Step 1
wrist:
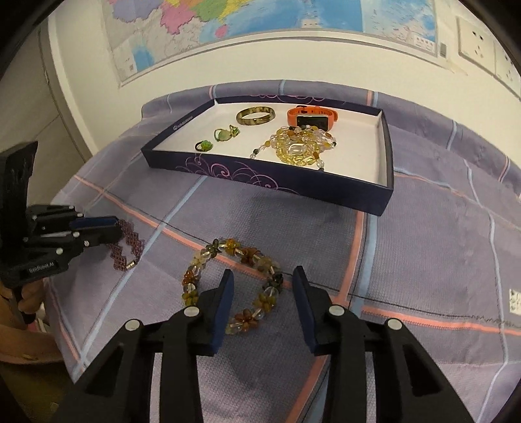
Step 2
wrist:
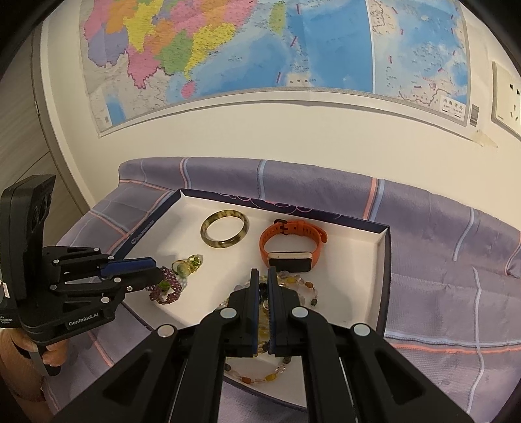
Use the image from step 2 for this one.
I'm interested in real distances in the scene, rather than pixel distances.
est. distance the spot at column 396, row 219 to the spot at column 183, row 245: 29.0 cm
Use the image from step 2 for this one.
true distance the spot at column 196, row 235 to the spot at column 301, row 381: 21.1 cm
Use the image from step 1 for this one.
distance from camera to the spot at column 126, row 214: 19.2 cm
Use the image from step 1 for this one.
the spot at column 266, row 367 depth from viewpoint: 9.2 cm
